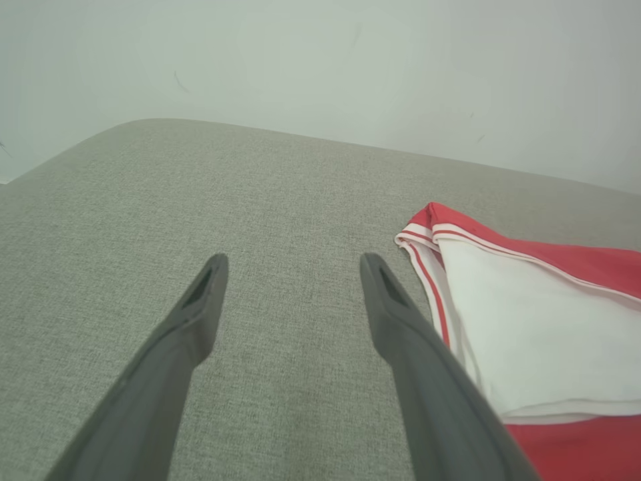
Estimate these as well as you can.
> Along the viewing direction, how far away is the spot at [190, 301], in cm?
~8.4 centimetres
> From the camera, how far is the spot at [347, 113], in cm?
~63.0 centimetres
> How far away from the viewer does the spot at [9, 404] sit, in cm?
~14.0 centimetres
> Estimate the camera's range to the spot at [132, 172]. (Unit: cm)
~31.1 centimetres
> Work out how far the spot at [143, 251] is from the camera's viewpoint. (Unit: cm)
~22.4 centimetres
